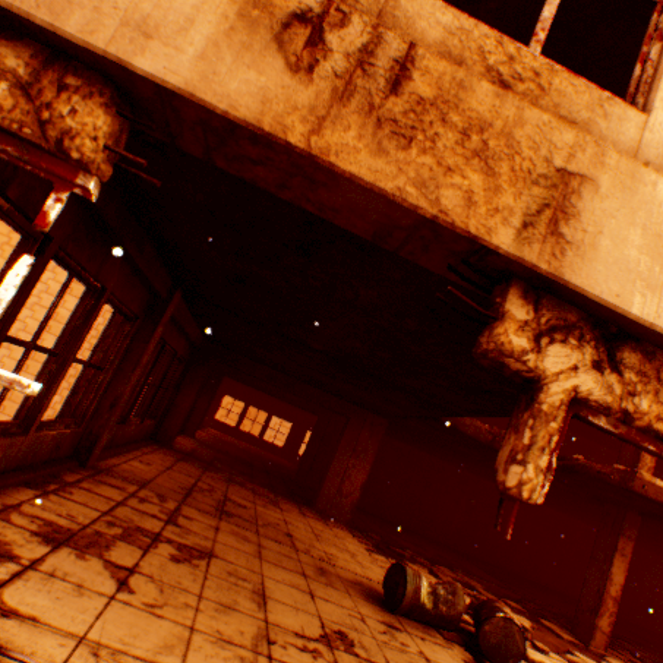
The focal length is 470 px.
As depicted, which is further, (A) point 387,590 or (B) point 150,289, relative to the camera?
(B) point 150,289

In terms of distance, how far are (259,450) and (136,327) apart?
18.9 metres

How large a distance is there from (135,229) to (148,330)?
2.25 m

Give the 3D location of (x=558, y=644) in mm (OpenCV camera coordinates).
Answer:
(3930, 5432, 7979)

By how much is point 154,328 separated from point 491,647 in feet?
18.9

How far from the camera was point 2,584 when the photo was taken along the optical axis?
261cm

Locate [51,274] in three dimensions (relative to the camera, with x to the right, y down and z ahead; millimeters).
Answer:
(-26346, -5344, 44241)

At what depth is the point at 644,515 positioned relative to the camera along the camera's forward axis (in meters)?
9.37

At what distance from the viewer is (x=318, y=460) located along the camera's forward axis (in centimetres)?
1621

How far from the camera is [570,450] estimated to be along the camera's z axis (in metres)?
17.9

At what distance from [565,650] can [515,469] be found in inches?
322

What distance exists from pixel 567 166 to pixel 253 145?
1.31 metres

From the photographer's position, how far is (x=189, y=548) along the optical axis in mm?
4550

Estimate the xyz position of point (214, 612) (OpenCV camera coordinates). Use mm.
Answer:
(-862, 2069, 3389)

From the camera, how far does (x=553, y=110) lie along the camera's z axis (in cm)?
219

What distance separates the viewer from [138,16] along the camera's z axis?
1777mm

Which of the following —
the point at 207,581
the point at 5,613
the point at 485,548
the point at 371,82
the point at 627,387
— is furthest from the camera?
the point at 485,548

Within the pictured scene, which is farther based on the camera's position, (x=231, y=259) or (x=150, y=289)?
(x=150, y=289)

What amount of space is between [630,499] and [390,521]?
859 centimetres

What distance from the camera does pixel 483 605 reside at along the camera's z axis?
6.09 metres

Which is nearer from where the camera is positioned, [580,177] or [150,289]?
[580,177]

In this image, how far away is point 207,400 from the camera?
15.9 meters

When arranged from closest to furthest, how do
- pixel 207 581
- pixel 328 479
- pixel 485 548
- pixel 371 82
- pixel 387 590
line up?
pixel 371 82, pixel 207 581, pixel 387 590, pixel 328 479, pixel 485 548
